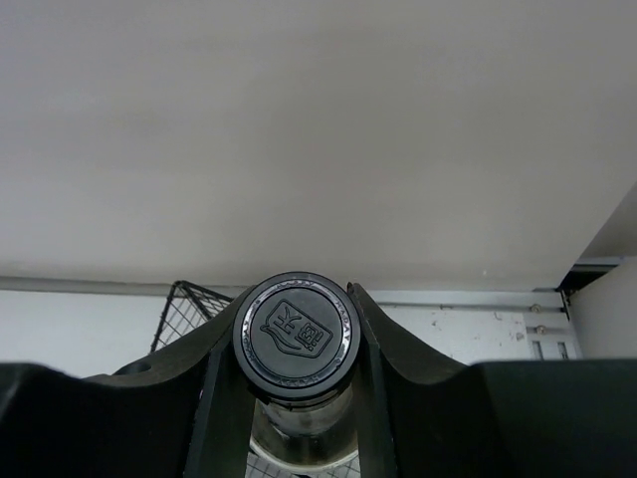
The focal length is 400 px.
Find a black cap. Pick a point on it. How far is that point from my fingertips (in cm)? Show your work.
Where the fingertips would meet: pixel (306, 292), depth ≈ 14.9 cm
Black cap: pixel (297, 326), depth ≈ 9.5 cm
Forward = object depth - fingertip depth = 9.5 - 14.9 = -5.4 cm
Right of the fingertips ≈ 0.0 cm
Down from the fingertips ≈ 0.1 cm
Straight-line distance = sqrt(forward^2 + right^2 + down^2) = sqrt((-5.4)^2 + 0.0^2 + 0.1^2) = 5.4 cm
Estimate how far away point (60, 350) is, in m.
0.54
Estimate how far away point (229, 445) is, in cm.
9.0
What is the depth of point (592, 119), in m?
0.31
